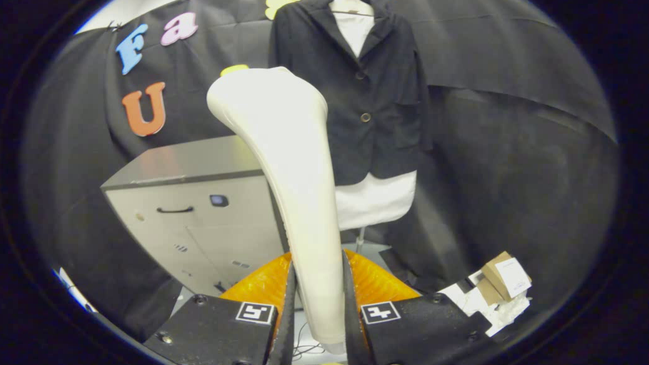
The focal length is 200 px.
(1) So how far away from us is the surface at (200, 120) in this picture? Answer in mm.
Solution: About 487 mm.
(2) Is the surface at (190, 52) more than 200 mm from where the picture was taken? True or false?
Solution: True.
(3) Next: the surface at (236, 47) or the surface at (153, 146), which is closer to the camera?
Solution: The surface at (236, 47).
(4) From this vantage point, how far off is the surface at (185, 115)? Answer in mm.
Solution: About 470 mm.
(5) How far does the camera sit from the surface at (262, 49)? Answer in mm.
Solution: About 408 mm.
